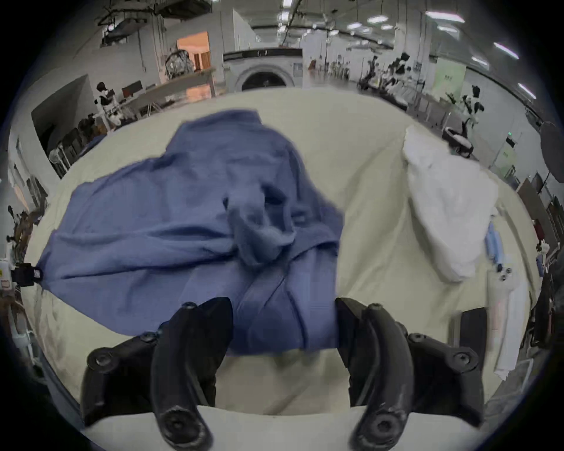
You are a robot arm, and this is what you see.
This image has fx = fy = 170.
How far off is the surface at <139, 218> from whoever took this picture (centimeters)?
Roughly 17.2 centimeters from the viewpoint.
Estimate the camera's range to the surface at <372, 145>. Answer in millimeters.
The camera is 253 millimeters from the surface at <372, 145>.
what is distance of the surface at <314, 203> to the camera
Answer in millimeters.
Looks like 169 millimeters.
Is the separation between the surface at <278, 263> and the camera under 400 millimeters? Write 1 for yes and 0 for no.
1
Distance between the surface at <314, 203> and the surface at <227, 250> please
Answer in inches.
About 3.8 inches, straight-line.
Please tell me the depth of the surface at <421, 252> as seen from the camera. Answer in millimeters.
Depth: 135 millimeters.
